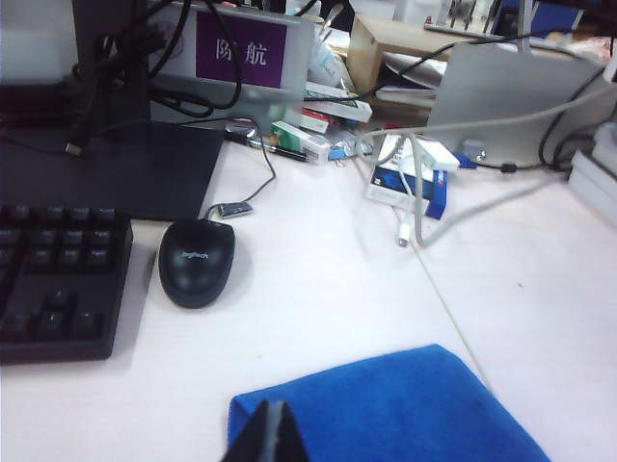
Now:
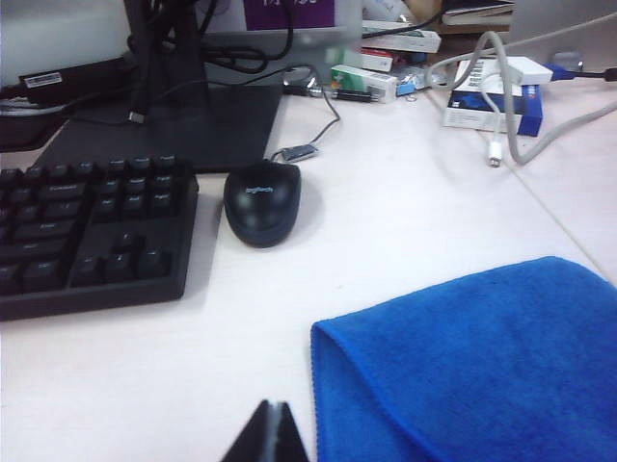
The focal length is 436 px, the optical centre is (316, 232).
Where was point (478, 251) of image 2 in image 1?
[380, 330]
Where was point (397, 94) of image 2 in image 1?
[329, 158]
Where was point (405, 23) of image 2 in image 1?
[343, 90]
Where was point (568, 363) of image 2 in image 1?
[436, 446]
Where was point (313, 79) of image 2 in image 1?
[254, 130]
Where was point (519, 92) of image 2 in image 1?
[430, 177]
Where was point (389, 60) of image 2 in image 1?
[326, 123]
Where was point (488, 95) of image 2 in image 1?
[404, 176]
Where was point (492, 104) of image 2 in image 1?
[406, 186]
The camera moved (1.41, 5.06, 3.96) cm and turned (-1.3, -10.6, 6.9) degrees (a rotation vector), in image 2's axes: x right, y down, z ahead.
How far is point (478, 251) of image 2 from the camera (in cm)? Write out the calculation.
Match in image 1: (380, 330)
Lens distortion: small
With the camera's turn undone = (380, 330) rotated by (1.3, 10.6, -6.9) degrees = (476, 310)
Shift in y = 310 − 251 = 59 px
Pixels from centre = 310 − 232 = 78 px
Depth = (focal length × move down − pixels from centre × move ahead) ÷ shift = (436 × 5.06 − 78 × 3.96) ÷ 59 = (2206.16 − 308.88) ÷ 59 = 1897.28 ÷ 59 = 32.2 cm
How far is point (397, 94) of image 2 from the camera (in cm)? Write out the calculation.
Match in image 1: (329, 158)
Lens distortion: small
With the camera's turn undone = (329, 158) rotated by (1.3, 10.6, -6.9) degrees = (401, 140)
Shift in y = 140 − 94 = 46 px
Pixels from centre = 140 − 232 = -92 px
Depth = (focal length × move down − pixels from centre × move ahead) ÷ shift = (436 × 5.06 − (-92) × 3.96) ÷ 46 = (2206.16 − (-364.32)) ÷ 46 = 2570.48 ÷ 46 = 55.9 cm
